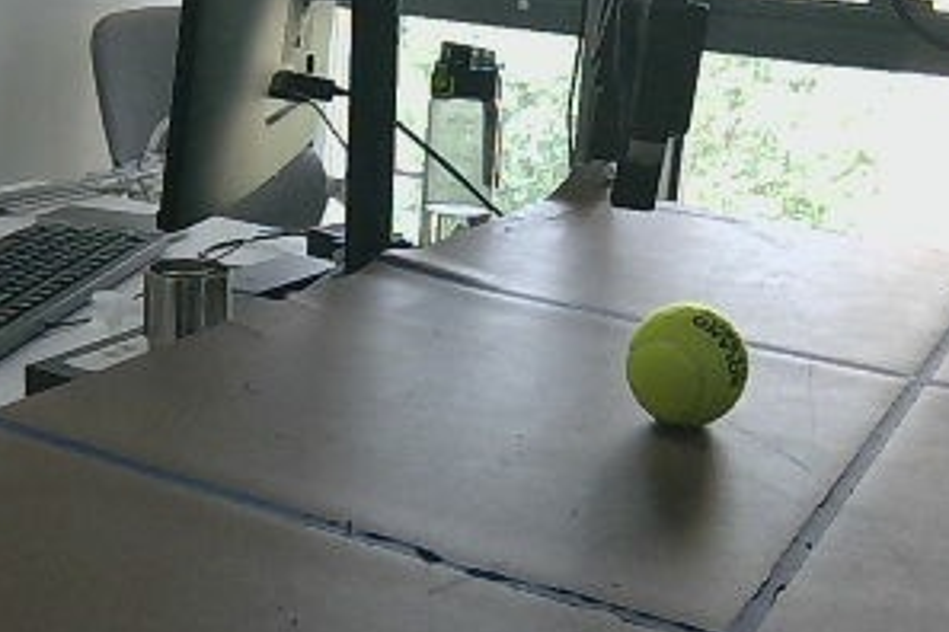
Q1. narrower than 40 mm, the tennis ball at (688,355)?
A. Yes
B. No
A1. B.

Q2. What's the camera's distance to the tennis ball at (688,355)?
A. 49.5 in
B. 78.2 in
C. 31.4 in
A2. C.

